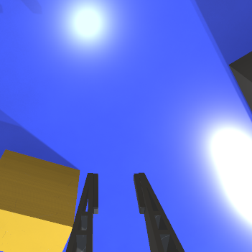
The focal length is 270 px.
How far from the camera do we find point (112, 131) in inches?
9.04

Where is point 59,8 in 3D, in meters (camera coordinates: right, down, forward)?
(-0.046, -0.080, 0.177)

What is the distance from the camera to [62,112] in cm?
21.7

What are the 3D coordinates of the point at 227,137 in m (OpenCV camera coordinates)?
(0.087, 0.010, 0.241)

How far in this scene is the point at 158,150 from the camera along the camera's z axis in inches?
9.60

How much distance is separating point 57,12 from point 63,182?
136mm

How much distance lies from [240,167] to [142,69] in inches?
5.31

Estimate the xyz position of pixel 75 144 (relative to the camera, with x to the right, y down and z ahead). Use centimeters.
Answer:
(-4.5, 1.7, 23.4)

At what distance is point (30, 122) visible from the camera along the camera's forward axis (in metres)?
0.22

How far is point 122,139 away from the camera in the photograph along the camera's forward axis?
0.769 feet

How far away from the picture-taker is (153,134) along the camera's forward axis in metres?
0.23

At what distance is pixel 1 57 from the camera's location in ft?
0.62

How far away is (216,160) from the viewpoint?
25.3cm

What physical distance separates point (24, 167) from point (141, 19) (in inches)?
5.98

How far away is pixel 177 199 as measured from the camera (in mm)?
276
